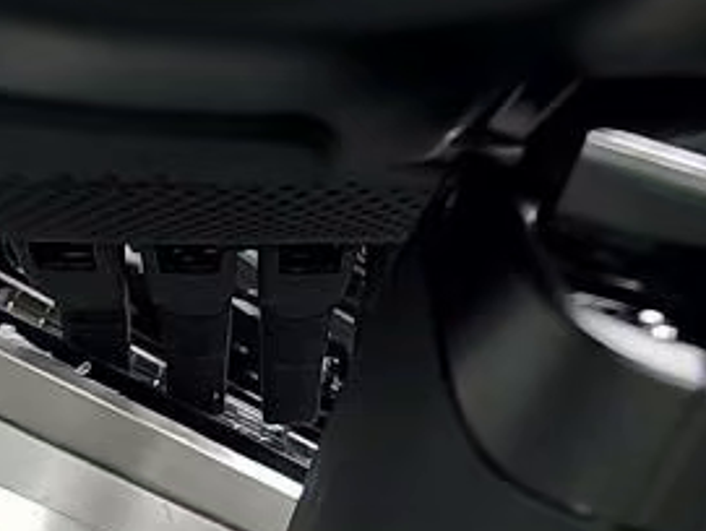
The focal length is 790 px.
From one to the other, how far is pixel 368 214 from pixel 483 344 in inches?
0.82

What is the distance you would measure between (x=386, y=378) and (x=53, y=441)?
11.2 centimetres

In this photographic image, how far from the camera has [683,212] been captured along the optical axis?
0.074 metres

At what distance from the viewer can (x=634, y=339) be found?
68 millimetres

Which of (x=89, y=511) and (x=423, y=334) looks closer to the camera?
(x=423, y=334)

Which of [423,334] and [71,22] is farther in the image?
[423,334]

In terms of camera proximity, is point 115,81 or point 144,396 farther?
point 144,396

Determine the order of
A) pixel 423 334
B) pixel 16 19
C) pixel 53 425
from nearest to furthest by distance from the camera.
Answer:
1. pixel 16 19
2. pixel 423 334
3. pixel 53 425

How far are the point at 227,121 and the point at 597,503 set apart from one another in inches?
1.79

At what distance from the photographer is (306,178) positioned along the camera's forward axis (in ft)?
0.249

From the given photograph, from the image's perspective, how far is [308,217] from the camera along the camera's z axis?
85 millimetres

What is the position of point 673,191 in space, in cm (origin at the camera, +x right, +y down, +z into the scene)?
(2.7, -0.6, 7.3)

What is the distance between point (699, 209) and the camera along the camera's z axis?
7.4 cm

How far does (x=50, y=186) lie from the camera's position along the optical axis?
0.266 ft

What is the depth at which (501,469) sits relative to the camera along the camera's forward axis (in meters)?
0.073

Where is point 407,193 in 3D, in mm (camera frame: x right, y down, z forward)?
(5, -7, 81)

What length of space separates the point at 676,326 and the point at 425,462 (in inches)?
1.00

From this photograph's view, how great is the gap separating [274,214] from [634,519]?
45 mm

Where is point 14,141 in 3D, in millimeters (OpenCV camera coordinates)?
(-29, -10, 66)

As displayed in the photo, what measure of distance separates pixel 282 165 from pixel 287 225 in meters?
0.016

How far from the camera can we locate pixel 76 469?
0.549ft

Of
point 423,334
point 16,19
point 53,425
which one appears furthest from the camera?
point 53,425

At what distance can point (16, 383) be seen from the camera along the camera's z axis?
0.157 metres
